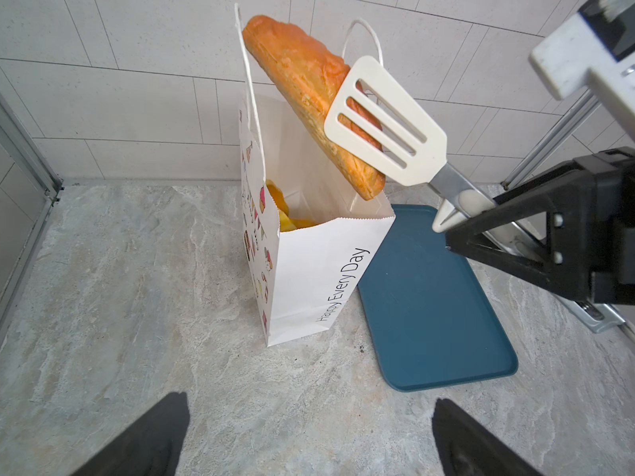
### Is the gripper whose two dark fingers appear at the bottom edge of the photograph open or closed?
The gripper is open.

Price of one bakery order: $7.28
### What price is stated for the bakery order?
The stated price is $7.28.

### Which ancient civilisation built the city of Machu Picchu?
The Inca civilisation

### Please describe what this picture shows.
A robotic gripper on the right holds a utensil with a white slotted head against a long piece of bread at the top of a white paper bag, which stands beside a dark teal tray on a grey stone-patterned surface.

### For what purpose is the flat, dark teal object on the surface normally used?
Holding or carrying items

### Which one is closer up, the flat dark teal tray at (x=430, y=296) or the white paper bag at (x=315, y=268)?
white paper bag

